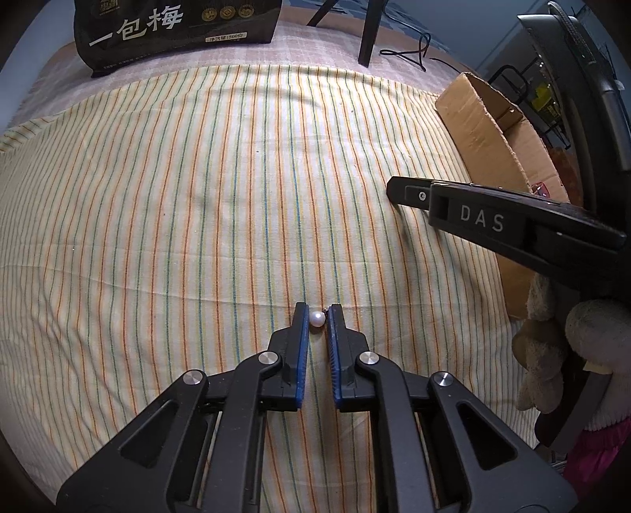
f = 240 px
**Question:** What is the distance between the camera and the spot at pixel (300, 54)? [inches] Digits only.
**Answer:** 8.1

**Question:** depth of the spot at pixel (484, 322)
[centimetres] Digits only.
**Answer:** 15.5

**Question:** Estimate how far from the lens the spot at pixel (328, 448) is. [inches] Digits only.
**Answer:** 4.1

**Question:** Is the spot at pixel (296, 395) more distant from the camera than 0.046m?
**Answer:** Yep

